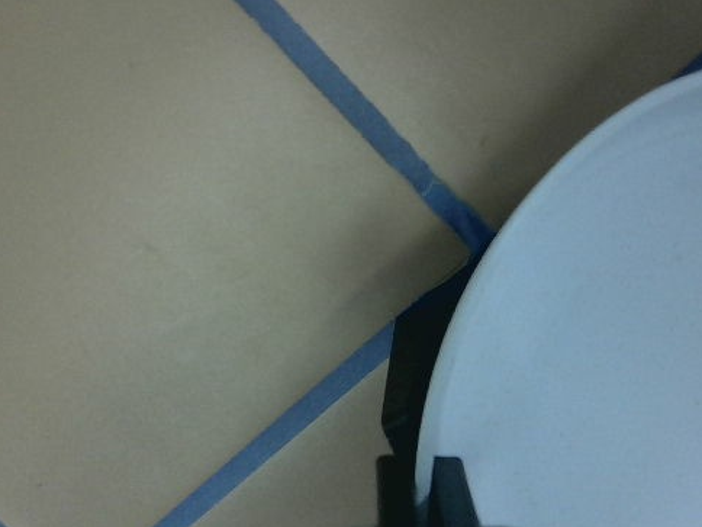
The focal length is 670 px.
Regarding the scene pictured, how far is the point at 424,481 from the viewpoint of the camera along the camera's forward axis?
0.500 feet

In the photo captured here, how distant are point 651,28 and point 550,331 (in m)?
0.108

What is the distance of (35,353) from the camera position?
26.5cm

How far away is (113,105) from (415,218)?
112 mm

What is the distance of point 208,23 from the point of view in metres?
0.223

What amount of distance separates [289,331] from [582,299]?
11.6cm

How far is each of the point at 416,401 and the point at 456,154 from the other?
0.293ft

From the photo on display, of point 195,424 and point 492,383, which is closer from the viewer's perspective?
point 492,383

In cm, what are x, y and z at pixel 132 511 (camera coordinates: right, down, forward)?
(-9.0, 10.2, 28.1)

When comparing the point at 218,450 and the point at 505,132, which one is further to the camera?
the point at 218,450

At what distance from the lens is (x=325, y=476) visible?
26.6 cm

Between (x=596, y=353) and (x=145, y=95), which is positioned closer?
(x=596, y=353)

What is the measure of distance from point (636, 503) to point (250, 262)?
0.480 ft

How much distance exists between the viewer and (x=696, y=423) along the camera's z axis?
185mm

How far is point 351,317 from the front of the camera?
0.808 ft

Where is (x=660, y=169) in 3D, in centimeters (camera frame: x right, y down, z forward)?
(7.5, -2.3, 16.2)

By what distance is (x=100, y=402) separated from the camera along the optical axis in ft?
0.879

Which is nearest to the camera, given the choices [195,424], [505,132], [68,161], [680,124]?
[680,124]

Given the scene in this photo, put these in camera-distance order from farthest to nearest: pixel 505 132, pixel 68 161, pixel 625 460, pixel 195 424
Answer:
pixel 195 424 > pixel 68 161 > pixel 505 132 > pixel 625 460

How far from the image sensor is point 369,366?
251 millimetres

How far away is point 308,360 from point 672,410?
12.6 centimetres

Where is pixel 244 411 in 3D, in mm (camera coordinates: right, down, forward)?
(-41, 57, 262)

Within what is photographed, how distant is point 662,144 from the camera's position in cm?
15.9
